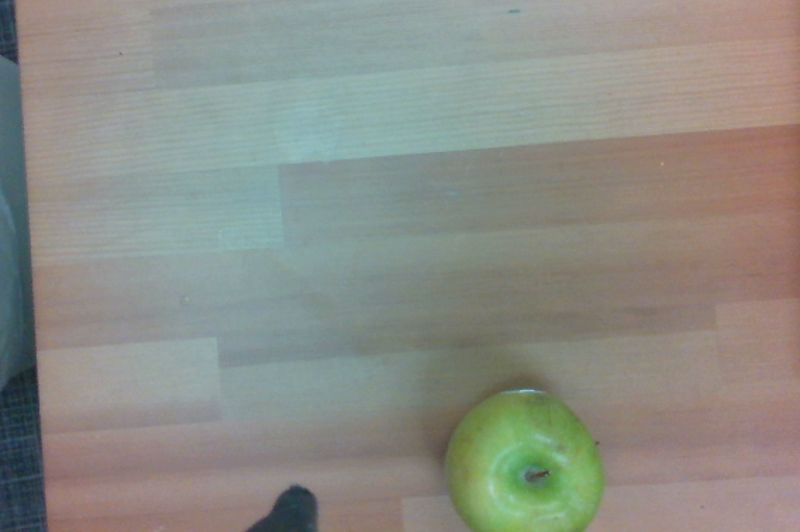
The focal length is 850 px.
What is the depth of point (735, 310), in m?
0.417
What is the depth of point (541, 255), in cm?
42.0
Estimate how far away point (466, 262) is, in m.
0.421
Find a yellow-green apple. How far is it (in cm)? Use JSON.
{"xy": [526, 462], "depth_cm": 36.8}
